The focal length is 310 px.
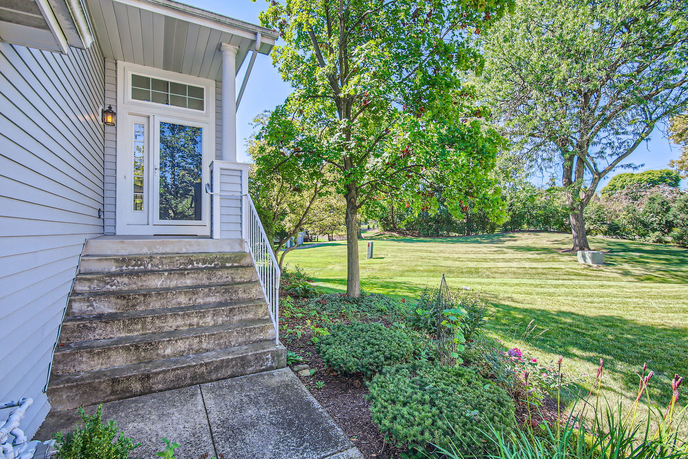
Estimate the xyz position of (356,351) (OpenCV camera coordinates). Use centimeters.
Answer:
(13, 125, 319)

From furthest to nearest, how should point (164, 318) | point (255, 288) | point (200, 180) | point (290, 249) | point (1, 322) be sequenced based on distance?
point (290, 249), point (200, 180), point (255, 288), point (164, 318), point (1, 322)

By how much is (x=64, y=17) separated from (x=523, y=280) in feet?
38.5

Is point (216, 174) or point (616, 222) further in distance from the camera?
point (616, 222)

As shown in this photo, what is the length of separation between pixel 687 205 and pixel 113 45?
1951 centimetres

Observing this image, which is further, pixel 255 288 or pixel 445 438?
pixel 255 288

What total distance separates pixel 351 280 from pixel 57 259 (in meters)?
4.84

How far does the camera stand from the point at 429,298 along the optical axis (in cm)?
523

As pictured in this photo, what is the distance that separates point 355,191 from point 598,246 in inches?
587

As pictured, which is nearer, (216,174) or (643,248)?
(216,174)

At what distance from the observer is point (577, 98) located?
41.4 feet

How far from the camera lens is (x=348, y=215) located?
21.8 feet

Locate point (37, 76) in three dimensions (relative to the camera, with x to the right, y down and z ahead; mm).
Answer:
(-2298, -1144, 2344)

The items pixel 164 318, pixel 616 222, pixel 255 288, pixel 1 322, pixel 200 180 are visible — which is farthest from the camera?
pixel 616 222

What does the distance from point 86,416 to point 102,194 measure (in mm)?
3431

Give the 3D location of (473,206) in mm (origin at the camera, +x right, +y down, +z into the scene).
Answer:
(2294, -410, 5539)

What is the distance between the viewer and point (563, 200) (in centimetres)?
1430

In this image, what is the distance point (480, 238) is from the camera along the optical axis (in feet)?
67.4

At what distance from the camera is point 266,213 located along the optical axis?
7297mm

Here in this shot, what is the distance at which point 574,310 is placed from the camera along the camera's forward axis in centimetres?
674

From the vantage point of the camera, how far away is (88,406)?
97.0 inches

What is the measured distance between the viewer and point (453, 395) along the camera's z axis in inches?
92.6

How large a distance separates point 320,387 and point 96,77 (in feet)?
16.0
